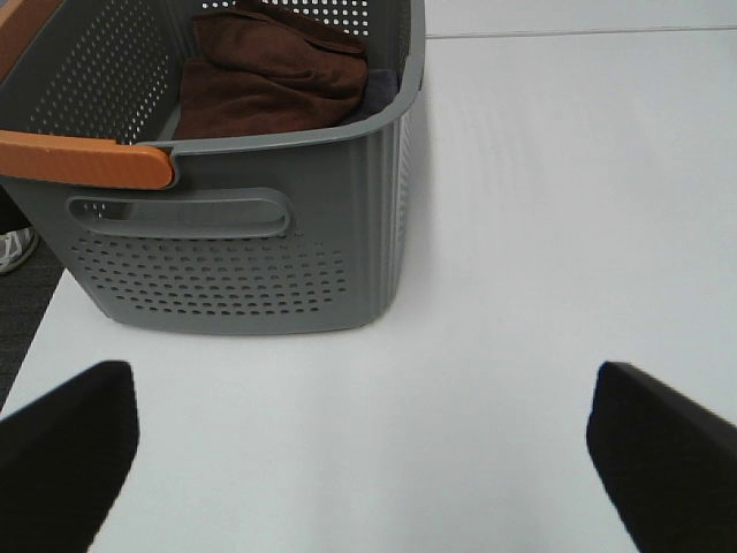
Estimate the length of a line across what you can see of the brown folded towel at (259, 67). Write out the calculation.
True span ≈ 20.1 cm
Opposite edges: (183, 71), (367, 63)
Span in pixels = √((367 − 183)² + (71 − 63)²) = 184 px
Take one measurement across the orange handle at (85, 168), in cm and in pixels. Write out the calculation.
True span ≈ 2.3 cm
Opposite edges: (84, 185), (87, 139)
Span in pixels = √((87 − 84)² + (185 − 139)²) = 46 px
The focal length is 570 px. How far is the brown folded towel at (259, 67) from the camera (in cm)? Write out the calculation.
Depth = focal length × true span / span in pixels = 570 × 20.1 / 184 = 62.3 cm
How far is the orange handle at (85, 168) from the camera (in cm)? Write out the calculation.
Depth = focal length × true span / span in pixels = 570 × 2.3 / 46 = 28.5 cm
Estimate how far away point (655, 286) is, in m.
0.43
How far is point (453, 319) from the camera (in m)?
0.42
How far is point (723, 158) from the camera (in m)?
0.51
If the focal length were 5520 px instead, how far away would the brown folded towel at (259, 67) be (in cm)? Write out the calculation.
Depth = focal length × true span / span in pixels = 5520 × 20.1 / 184 = 603.0 cm
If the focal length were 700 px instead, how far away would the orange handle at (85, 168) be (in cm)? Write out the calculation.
Depth = focal length × true span / span in pixels = 700 × 2.3 / 46 = 35.0 cm
